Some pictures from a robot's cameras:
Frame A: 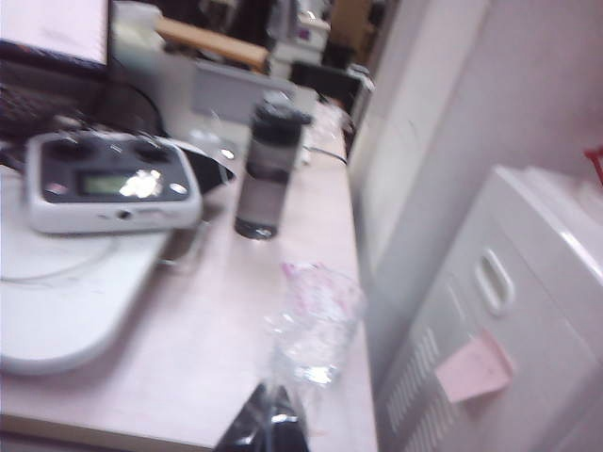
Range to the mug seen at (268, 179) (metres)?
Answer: 0.579 m, roughly.
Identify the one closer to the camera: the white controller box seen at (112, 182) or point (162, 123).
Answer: That would be the white controller box seen at (112, 182).
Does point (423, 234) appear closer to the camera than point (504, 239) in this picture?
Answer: No
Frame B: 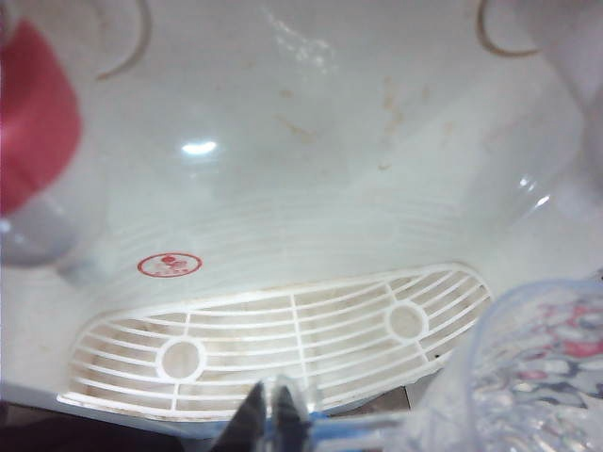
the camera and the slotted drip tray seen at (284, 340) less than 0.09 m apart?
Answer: No
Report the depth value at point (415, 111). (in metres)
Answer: Close to 0.122 m.
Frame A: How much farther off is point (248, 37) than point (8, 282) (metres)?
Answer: 2.540 m.
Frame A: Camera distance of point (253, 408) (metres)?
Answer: Approximately 0.088 m.
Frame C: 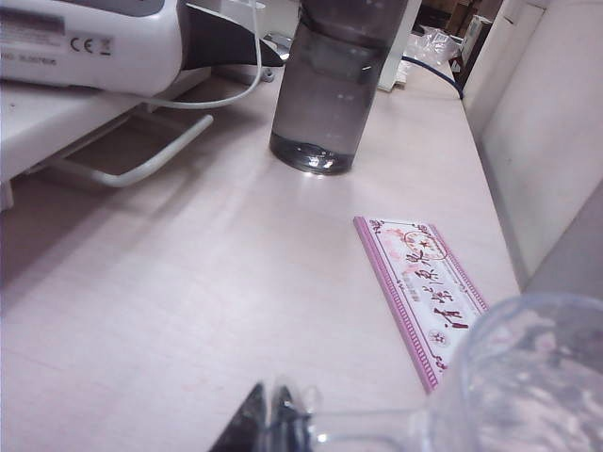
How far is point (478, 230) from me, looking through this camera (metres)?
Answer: 0.316 m from the camera.
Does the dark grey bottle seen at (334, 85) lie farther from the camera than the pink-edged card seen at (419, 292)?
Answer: Yes
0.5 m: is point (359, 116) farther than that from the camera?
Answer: No
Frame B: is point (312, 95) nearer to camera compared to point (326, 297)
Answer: Yes
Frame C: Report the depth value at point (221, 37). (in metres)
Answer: I'd estimate 0.311 m.
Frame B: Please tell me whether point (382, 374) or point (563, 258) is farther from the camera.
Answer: Point (382, 374) lies farther out.
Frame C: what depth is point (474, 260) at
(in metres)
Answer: Point (474, 260) sits about 0.281 m away.
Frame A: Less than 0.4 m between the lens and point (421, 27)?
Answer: No
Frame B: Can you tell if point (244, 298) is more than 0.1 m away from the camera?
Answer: Yes
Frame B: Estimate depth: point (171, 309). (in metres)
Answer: Somewhere near 0.227 m.
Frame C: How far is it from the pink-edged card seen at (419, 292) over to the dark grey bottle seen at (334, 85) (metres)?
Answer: My estimate is 0.150 m.
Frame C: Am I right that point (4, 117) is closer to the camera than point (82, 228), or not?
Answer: Yes
